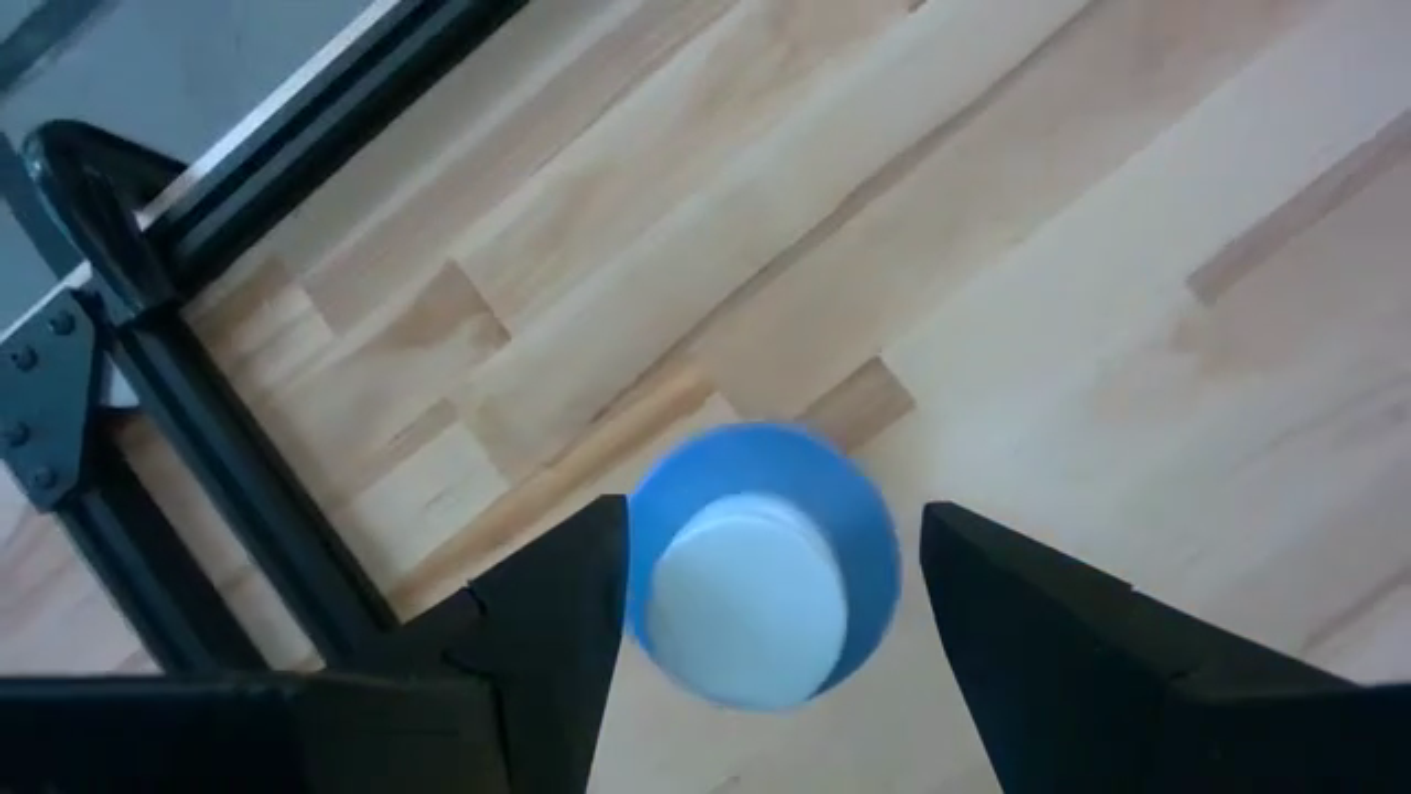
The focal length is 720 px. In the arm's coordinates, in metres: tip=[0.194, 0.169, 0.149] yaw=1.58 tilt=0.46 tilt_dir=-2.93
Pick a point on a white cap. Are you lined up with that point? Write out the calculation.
White cap: pixel (759, 578)
Spot straight below the gripper: (777, 528)
Error right in the image: about -0.002 m
Error up in the image: about -0.006 m
Image right, in the arm's axes = (cos(yaw), sin(yaw)) = (cos(1.58), sin(1.58)) = (-0.009, 1.000)
Image up, in the arm's axes = (-sin(yaw), cos(yaw)) = (-1.000, -0.009)
Move = error right * image right + error up * image up = -0.002 * (-0.009, 1.000) + (-0.006) * (-1.000, -0.009) = (0.006, -0.002) m
New position = tip + move = (0.194, 0.169) + (0.006, -0.002) = (0.200, 0.167) m
Length of the move = sqrt(0.006^2 + (-0.002)^2) = 0.006 m
Lined up (within 0.02 m)? 0.006 < 0.02, so yes
